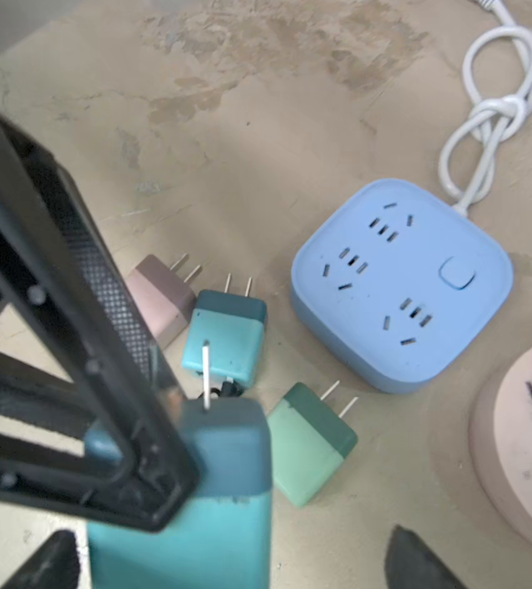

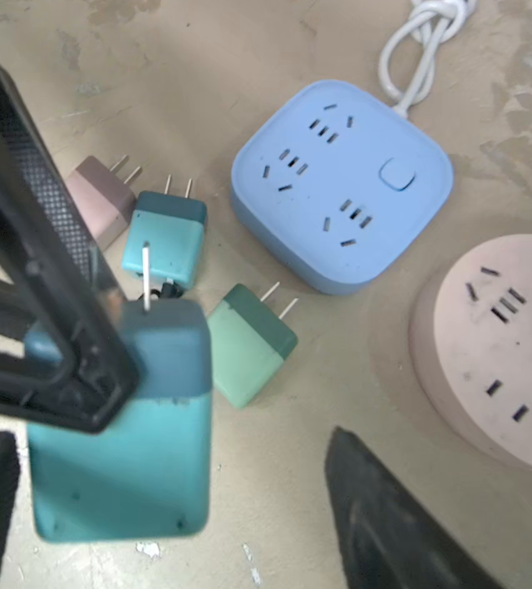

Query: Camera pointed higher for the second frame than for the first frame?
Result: no
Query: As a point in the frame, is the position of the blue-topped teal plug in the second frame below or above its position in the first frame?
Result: above
